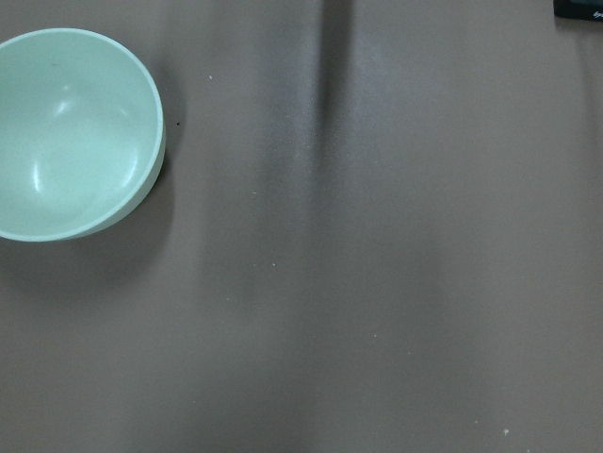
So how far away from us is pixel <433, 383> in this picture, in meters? 0.284 m
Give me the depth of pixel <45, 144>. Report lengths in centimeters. 30.7 cm
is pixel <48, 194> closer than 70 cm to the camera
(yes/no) yes
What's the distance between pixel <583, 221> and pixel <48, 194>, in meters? 0.374 m
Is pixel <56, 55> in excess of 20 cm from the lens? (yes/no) yes
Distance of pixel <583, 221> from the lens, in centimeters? 30.6 cm
